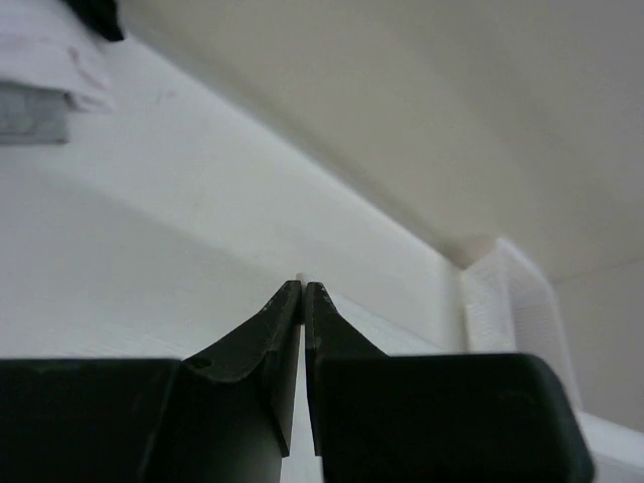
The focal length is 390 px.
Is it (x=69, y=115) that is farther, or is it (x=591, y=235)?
(x=591, y=235)

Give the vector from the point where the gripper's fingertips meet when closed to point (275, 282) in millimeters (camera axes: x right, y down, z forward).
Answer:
(-44, 27, 341)

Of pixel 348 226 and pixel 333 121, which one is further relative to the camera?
pixel 348 226

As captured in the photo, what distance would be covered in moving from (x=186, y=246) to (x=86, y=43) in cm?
22.9

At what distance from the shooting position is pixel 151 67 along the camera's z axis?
482mm

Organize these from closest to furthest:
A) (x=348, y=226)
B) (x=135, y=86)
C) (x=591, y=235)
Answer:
(x=135, y=86)
(x=348, y=226)
(x=591, y=235)

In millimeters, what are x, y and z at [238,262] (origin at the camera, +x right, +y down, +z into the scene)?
(-89, 18, 465)

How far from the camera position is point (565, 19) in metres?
0.423

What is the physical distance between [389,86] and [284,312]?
478 mm

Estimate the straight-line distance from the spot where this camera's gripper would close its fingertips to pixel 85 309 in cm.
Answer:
27.3

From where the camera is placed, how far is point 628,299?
0.753 metres

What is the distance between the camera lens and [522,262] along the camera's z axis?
2.671ft

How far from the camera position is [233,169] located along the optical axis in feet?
1.683

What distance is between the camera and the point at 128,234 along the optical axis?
0.387 m

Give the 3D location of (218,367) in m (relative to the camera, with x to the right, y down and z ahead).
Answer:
(-0.018, 0.022, 0.072)

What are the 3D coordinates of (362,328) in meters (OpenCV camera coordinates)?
(0.070, 0.118, 0.569)

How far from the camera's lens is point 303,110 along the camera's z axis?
0.565 m

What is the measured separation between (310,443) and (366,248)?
0.316 metres

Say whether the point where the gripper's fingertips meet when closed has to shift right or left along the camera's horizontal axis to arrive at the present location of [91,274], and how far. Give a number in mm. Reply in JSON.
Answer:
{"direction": "left", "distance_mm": 197}

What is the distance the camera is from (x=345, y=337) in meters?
0.090

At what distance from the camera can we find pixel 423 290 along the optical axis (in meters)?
0.720

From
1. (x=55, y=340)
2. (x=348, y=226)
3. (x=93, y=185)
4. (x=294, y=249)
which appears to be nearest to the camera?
(x=55, y=340)

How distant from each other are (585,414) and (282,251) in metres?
0.647

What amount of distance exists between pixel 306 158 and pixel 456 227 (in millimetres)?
329

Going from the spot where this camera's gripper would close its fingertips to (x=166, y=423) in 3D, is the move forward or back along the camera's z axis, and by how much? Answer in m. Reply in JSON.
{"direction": "back", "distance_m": 0.116}

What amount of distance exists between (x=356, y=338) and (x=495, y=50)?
0.493 meters
